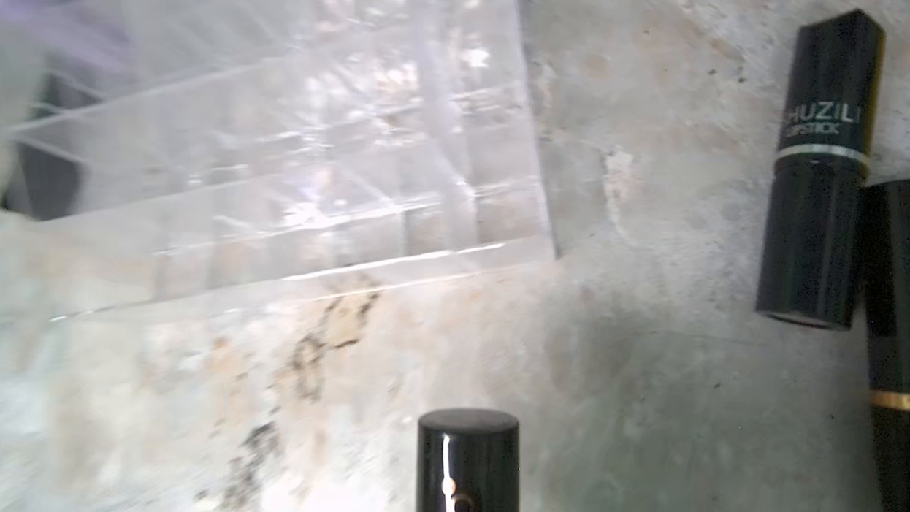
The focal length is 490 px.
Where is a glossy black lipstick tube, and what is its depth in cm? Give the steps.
Pixel: (828, 117)
Edge pixels: (803, 324), (839, 16)
Size in the image = √((839 − 803)² + (324 − 16)²) = 310 px
Real size ≈ 6.6 cm
Depth = focal length × real size / size in the image = 490 × 6.6 / 310 = 10.4 cm
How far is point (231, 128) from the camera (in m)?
0.16
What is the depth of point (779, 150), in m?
0.12
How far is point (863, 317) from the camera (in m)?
0.12
